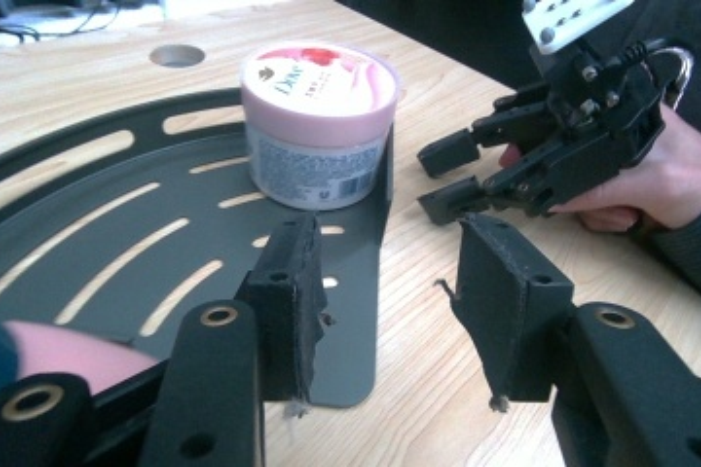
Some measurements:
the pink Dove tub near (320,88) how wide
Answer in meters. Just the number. 0.083
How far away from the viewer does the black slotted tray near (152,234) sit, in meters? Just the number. 0.246
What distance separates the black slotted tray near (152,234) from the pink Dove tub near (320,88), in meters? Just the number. 0.129
